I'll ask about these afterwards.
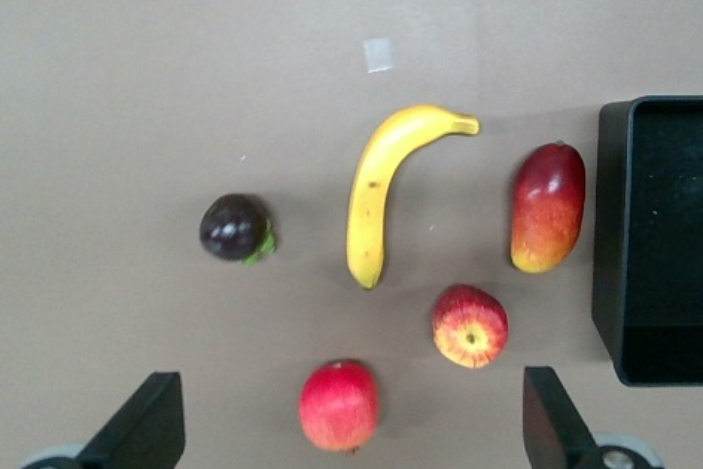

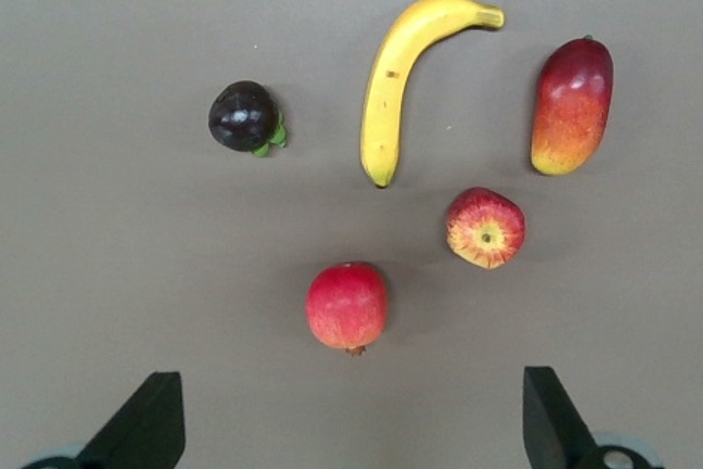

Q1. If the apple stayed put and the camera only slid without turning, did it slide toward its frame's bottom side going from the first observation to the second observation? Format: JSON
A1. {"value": "yes"}

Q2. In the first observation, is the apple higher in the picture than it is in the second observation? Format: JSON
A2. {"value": "no"}

